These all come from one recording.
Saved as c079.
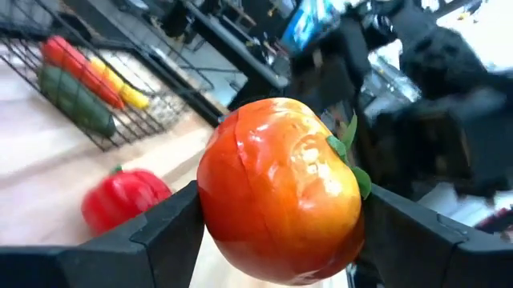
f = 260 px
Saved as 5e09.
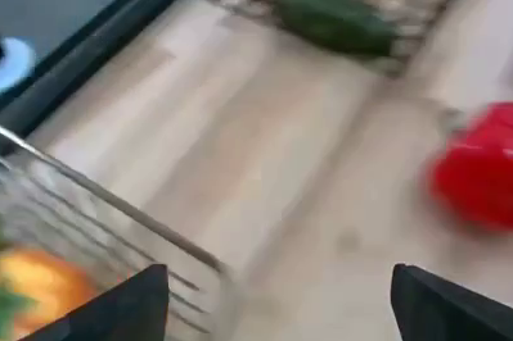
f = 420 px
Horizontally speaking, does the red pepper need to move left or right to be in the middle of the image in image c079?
Right
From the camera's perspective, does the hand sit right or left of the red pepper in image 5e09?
Left
